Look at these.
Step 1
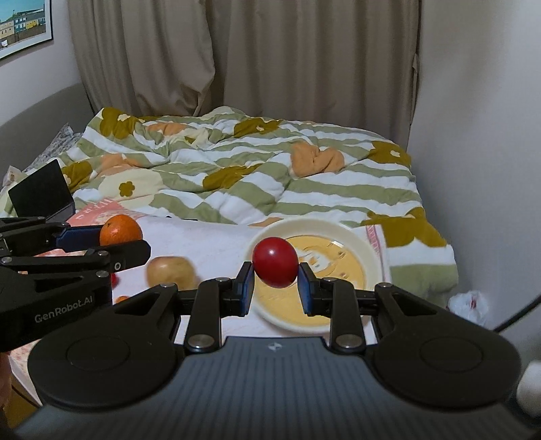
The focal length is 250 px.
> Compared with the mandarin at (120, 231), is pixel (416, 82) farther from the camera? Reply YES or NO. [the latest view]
YES
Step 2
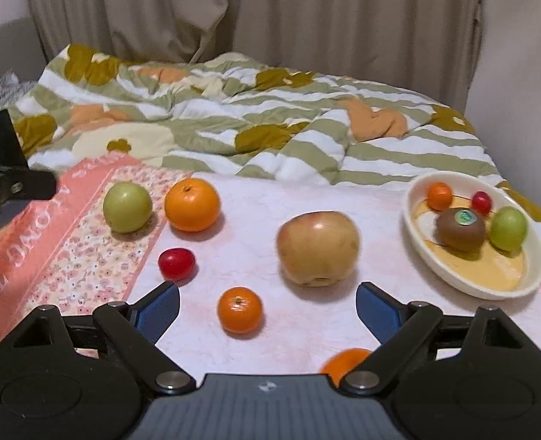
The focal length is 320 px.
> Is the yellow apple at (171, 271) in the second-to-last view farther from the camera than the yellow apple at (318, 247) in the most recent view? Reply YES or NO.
YES
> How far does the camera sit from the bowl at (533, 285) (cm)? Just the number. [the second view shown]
24.9
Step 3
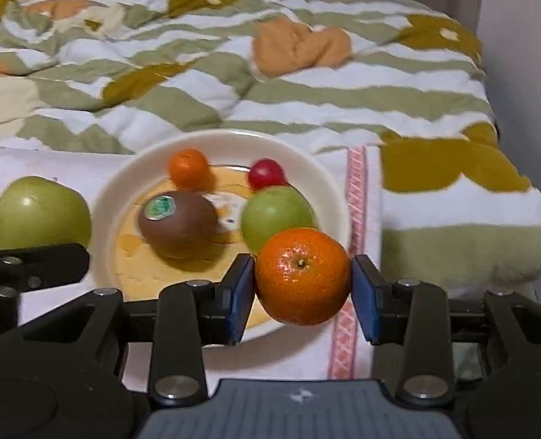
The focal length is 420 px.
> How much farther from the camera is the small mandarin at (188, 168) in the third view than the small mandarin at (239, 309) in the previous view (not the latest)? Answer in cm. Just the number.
10.1
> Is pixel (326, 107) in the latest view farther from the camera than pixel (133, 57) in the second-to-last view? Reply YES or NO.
NO
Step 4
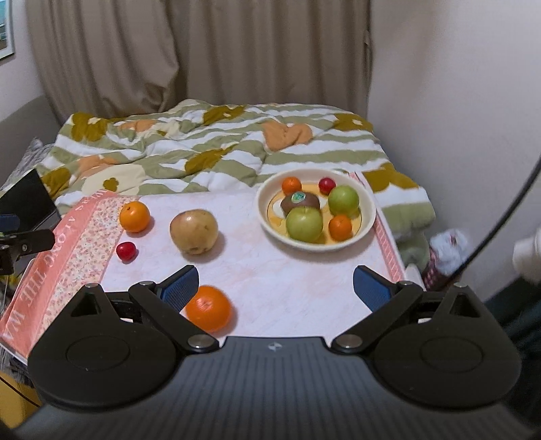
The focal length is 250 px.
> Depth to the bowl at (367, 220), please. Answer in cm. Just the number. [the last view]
39.0
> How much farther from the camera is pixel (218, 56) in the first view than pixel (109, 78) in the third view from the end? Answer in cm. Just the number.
28.4
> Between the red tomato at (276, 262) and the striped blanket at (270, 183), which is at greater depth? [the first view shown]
striped blanket
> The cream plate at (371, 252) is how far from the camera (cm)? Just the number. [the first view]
36.1
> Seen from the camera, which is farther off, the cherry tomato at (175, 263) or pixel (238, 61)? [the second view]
pixel (238, 61)
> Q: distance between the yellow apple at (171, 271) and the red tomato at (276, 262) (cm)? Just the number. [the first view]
21.7
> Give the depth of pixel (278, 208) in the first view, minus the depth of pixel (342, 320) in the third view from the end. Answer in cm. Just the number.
51.2
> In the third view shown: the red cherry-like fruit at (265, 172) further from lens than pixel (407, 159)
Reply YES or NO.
NO
